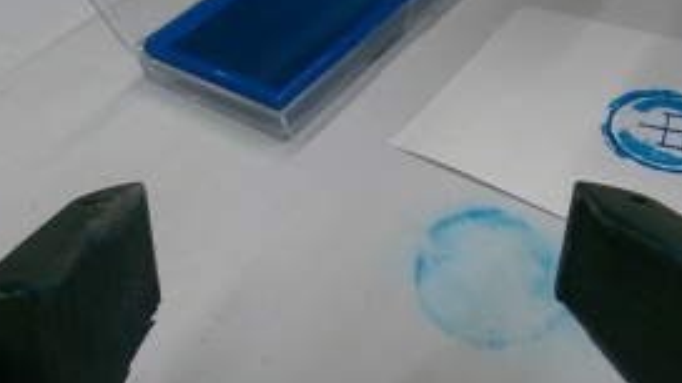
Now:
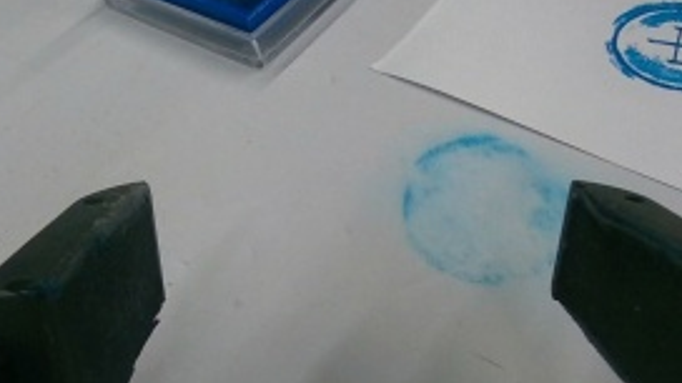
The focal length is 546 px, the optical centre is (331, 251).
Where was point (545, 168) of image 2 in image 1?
[545, 241]
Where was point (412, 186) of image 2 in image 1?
[424, 254]
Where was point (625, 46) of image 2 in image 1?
[618, 129]
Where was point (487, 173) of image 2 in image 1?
[492, 244]
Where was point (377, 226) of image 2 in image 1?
[392, 291]
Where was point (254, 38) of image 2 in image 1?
[283, 115]
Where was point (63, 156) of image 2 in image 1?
hidden
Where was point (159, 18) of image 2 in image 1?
[195, 93]
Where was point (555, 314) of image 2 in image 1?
[554, 377]
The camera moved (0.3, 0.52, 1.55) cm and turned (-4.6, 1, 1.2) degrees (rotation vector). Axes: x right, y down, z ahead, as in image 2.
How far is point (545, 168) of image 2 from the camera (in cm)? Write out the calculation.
Same point in image 1: (545, 241)
Lens distortion: small
Without the rotation = (545, 241) rotated by (4.6, -1, -1.2) degrees = (534, 193)
Disparity in y = 193 - 168 = 25 px
Pixels from centre = 193 - 251 = -58 px
Depth = (focal length * move down - pixels from centre * move ahead) / disparity = (546 * 0.52 - (-58) * 1.55) / 25 = (283.92 - (-89.9)) / 25 = 373.82 / 25 = 15.0 cm
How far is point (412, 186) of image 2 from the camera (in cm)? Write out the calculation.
Same point in image 1: (424, 254)
Lens distortion: small
Without the rotation = (424, 254) rotated by (4.6, -1, -1.2) degrees = (414, 208)
Disparity in y = 208 - 186 = 22 px
Pixels from centre = 208 - 251 = -43 px
Depth = (focal length * move down - pixels from centre * move ahead) / disparity = (546 * 0.52 - (-43) * 1.55) / 22 = (283.92 - (-66.65)) / 22 = 350.57 / 22 = 15.9 cm
